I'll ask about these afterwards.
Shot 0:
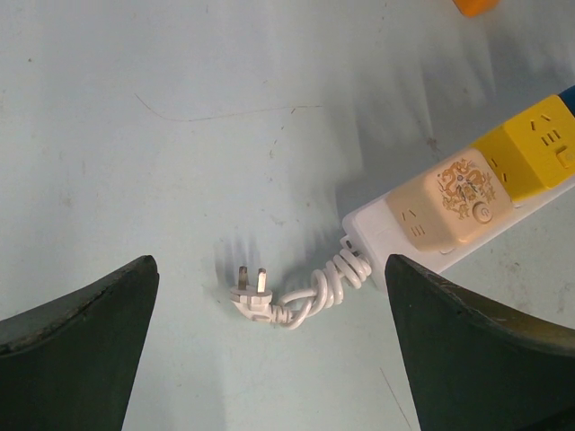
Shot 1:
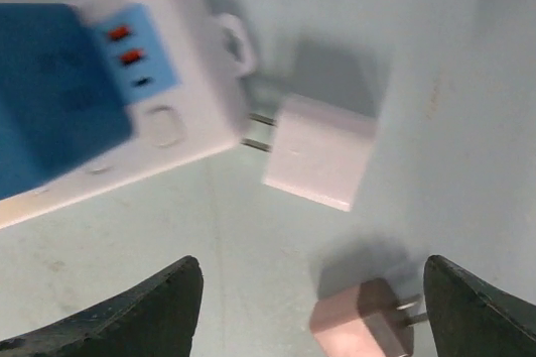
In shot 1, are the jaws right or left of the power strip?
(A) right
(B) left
(A)

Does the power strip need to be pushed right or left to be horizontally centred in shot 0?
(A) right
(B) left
(B)

